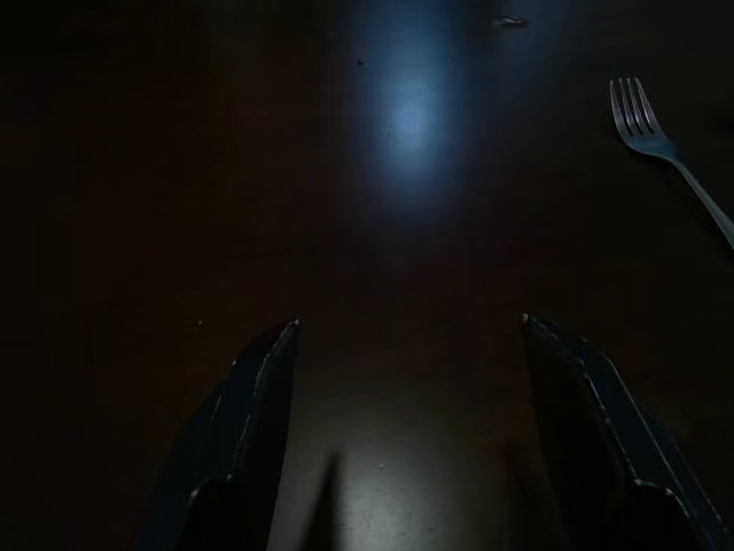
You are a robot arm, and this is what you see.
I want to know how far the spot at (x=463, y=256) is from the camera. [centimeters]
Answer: About 20.6 cm
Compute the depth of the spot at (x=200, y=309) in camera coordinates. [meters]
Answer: About 0.195 m
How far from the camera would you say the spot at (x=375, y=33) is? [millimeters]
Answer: About 372 mm
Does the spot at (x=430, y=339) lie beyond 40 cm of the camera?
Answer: No
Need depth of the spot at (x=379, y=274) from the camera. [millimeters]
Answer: About 202 mm
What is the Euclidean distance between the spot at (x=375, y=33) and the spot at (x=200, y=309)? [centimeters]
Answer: About 28.1 cm
